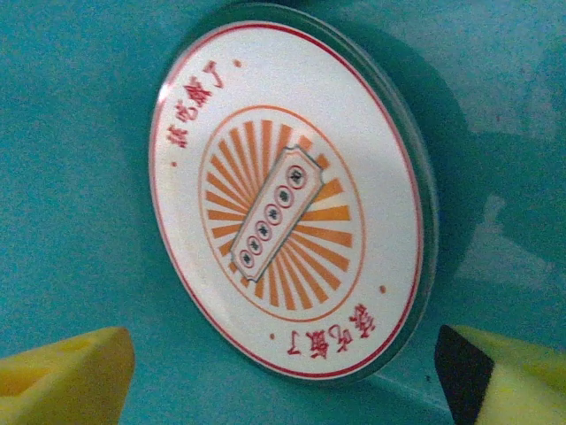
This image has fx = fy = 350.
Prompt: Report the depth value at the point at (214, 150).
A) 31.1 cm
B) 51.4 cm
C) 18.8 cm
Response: C

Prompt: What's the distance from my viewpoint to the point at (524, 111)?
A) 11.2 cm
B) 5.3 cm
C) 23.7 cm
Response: A

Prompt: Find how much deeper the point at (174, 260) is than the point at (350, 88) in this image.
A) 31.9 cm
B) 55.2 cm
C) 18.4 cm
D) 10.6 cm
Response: D

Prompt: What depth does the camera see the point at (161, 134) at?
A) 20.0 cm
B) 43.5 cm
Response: A

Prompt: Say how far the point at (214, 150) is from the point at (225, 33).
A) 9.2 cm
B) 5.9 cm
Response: B

